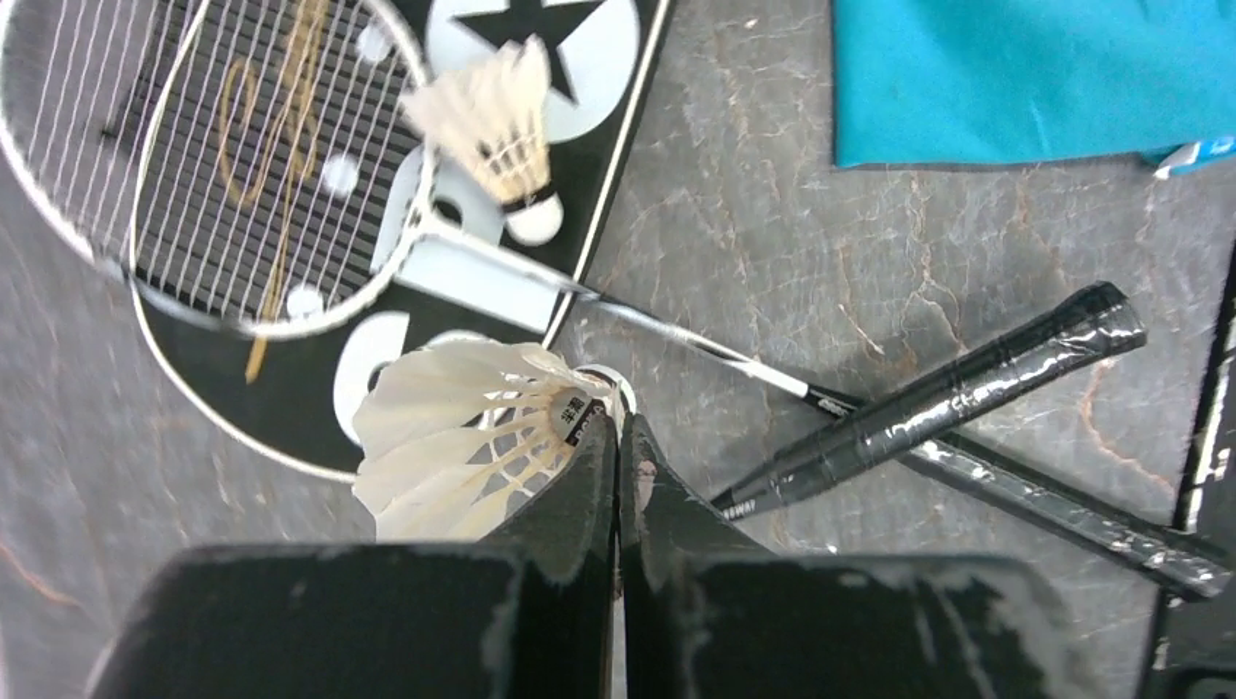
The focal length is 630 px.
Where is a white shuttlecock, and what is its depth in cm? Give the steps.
Pixel: (474, 112)
Opposite edges: (468, 66), (550, 238)
Apparent size = sqrt((550 - 468)**2 + (238 - 66)**2) = 191 px
Real size ~ 8.1 cm
Distance from the camera = focal length * real size / apparent size = 630 * 8.1 / 191 = 26.7 cm
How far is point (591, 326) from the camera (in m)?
0.331
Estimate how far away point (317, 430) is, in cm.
33.7
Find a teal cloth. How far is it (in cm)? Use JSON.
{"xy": [980, 80], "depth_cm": 27.2}
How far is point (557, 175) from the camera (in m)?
0.306
